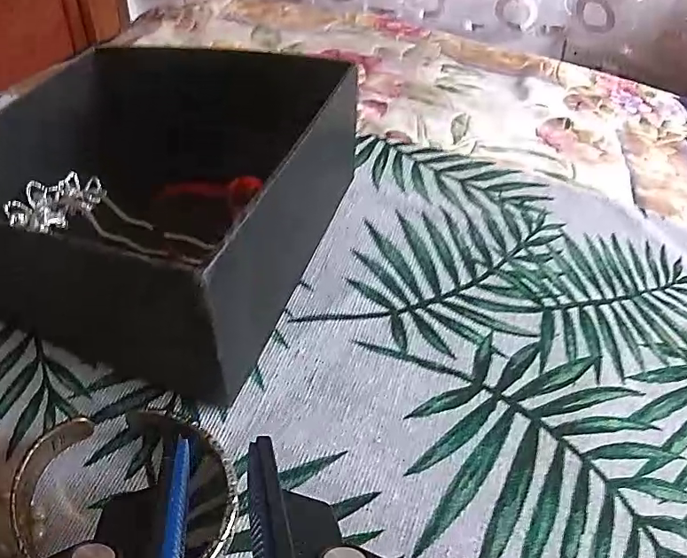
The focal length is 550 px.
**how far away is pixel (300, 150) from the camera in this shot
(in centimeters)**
Depth: 15.4 centimeters.

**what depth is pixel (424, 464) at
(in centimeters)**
Maybe 14.7 centimeters.

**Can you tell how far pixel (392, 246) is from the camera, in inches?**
About 8.3 inches.

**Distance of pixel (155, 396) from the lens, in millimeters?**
Its depth is about 157 millimeters.

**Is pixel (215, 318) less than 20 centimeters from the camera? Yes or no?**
yes

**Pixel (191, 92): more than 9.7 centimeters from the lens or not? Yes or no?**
yes

